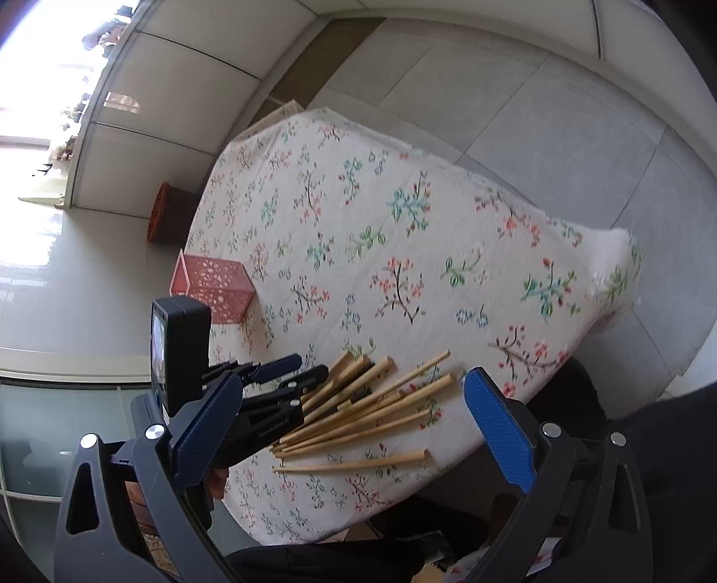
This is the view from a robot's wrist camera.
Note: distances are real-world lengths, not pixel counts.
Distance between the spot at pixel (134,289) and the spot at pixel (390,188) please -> approximately 0.967m
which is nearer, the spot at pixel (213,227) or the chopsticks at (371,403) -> the chopsticks at (371,403)
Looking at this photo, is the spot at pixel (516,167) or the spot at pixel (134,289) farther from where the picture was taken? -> the spot at pixel (134,289)
